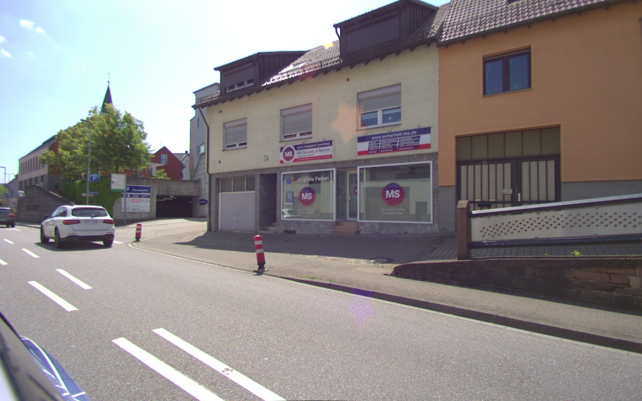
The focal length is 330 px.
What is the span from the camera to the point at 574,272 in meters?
5.04

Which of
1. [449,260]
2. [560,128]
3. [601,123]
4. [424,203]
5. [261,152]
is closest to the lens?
[449,260]

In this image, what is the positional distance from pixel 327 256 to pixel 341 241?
2.55 metres

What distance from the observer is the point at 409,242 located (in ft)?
37.7

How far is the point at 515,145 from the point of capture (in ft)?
34.6

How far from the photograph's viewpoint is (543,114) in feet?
32.6

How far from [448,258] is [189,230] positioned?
18762 mm

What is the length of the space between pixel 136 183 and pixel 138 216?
2844 mm

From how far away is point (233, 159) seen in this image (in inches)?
691

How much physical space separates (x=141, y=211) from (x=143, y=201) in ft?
3.00

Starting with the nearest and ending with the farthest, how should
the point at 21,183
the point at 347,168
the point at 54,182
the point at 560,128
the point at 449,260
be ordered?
the point at 449,260 → the point at 560,128 → the point at 347,168 → the point at 54,182 → the point at 21,183

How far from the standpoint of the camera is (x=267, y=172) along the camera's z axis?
1631cm

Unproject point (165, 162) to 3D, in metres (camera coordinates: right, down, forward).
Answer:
(-32.03, -7.59, 70.73)

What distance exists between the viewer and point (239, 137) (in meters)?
17.6

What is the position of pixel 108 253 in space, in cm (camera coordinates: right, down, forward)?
(-781, 198, 1253)

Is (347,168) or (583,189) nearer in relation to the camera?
(583,189)

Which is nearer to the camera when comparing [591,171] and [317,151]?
[591,171]

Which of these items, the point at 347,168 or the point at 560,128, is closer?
the point at 560,128

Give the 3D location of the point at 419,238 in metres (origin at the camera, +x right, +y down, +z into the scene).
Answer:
(3.66, 1.34, 11.80)

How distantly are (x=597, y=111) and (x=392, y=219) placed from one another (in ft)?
22.0

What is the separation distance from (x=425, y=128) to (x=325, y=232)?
5746 millimetres

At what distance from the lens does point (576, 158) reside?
31.1 ft

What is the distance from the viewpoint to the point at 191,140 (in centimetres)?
4234
